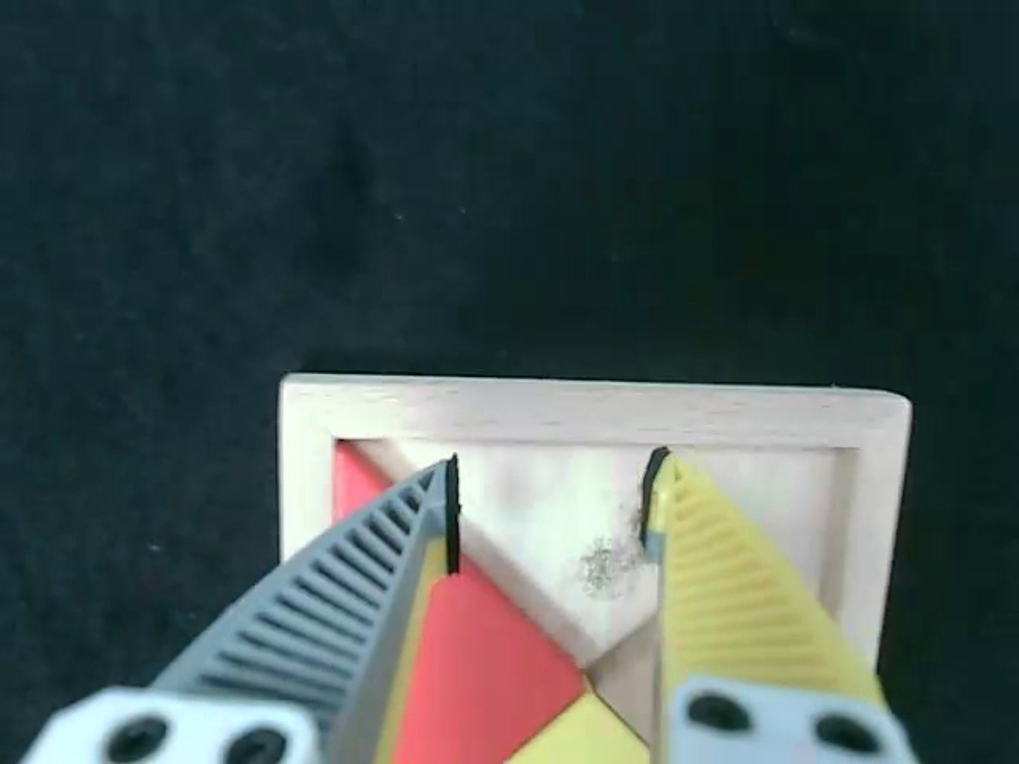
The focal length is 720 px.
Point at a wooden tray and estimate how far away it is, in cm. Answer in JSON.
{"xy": [553, 452], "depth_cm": 13.6}
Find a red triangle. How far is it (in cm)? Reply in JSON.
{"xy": [494, 680], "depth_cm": 13.8}
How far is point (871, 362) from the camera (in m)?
0.139
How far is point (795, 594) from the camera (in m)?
0.093
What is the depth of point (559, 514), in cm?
13.8
